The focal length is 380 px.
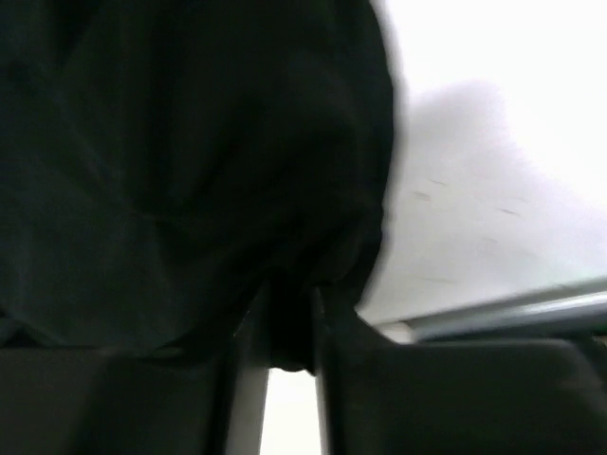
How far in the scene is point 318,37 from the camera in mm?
144

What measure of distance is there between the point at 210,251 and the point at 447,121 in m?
0.123

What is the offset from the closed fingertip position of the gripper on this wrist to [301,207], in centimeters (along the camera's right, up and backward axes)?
(0.3, 2.9, -0.5)

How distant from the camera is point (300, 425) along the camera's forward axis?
31.8cm

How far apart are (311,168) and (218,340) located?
0.091m

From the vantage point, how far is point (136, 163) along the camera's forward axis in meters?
0.174

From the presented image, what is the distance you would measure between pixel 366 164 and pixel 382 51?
0.156 ft

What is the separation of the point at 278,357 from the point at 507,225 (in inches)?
5.10

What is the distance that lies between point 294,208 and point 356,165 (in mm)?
31

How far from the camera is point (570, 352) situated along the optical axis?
1.30 inches

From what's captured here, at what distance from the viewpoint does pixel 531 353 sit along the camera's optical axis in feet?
0.108

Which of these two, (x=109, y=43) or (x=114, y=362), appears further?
(x=109, y=43)

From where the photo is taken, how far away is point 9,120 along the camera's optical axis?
19.8cm

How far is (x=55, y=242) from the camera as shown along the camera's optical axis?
0.226m

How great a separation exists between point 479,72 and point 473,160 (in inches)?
1.53

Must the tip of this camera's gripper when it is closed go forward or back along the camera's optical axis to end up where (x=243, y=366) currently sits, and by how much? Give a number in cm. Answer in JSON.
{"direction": "back", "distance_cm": 5.5}

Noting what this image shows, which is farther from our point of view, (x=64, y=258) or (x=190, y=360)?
(x=64, y=258)

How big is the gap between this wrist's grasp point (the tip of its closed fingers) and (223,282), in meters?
0.039

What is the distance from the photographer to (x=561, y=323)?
203 mm

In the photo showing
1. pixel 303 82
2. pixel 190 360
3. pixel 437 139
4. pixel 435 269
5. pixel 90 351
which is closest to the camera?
pixel 90 351

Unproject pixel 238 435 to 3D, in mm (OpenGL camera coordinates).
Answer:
(-16, -48, -88)

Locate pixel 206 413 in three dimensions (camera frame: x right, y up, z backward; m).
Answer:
(-0.017, -0.031, -0.062)

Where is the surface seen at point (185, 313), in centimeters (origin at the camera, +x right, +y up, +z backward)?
(-5.9, -4.1, -18.5)

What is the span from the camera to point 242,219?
16.5cm

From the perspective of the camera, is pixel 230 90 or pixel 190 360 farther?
pixel 230 90

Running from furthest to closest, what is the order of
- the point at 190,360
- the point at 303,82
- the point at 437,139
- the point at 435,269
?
the point at 435,269 → the point at 437,139 → the point at 303,82 → the point at 190,360

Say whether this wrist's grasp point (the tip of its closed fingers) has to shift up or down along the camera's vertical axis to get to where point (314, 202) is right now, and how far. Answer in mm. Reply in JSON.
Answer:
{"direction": "up", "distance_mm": 31}
